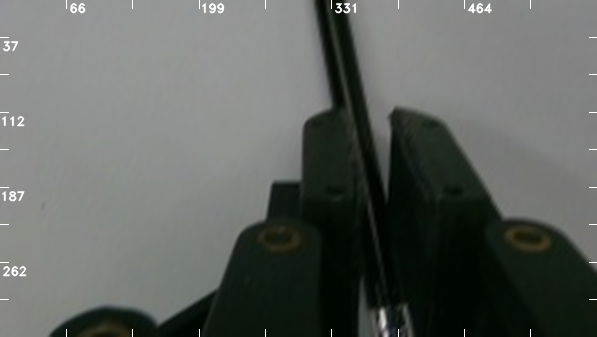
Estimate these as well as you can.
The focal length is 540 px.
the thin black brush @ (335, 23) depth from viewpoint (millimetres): 121
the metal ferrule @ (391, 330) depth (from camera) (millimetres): 87
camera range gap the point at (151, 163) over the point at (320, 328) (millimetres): 61
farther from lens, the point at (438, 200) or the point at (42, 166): point at (42, 166)
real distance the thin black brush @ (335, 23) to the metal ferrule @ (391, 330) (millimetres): 69
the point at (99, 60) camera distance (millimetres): 130
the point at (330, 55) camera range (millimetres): 120
